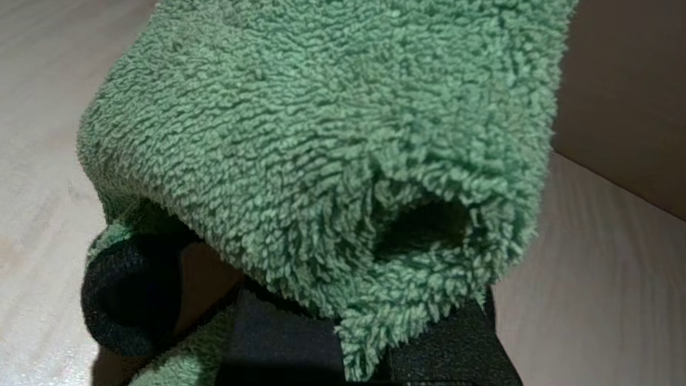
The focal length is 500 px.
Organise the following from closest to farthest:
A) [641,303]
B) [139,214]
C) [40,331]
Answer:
[139,214], [40,331], [641,303]

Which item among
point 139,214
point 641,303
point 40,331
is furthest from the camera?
point 641,303

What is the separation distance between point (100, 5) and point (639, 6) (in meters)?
0.302

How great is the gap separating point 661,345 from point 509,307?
0.339ft

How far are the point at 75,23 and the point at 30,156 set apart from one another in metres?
0.096

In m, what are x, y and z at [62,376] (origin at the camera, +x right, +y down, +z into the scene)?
(-0.103, 0.067, 0.178)

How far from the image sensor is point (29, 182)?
0.210 metres

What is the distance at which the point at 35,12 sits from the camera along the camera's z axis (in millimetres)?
262

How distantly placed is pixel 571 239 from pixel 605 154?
64mm

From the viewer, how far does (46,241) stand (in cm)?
20.0

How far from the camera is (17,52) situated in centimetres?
24.2

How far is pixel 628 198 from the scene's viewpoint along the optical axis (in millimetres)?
368

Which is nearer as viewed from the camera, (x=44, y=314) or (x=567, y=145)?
(x=44, y=314)

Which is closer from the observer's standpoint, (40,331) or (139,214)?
(139,214)

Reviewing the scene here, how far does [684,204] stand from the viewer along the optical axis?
356mm

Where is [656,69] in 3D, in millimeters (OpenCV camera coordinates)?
(176, -70, 294)

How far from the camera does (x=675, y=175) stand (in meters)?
0.342

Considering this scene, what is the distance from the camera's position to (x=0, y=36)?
0.801ft

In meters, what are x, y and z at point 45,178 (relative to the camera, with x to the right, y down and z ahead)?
(-0.134, -0.006, 0.214)

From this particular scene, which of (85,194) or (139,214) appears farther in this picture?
(85,194)

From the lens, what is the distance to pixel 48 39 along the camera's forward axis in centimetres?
25.5

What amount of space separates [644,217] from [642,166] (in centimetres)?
4.3

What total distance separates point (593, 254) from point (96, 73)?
12.38 inches
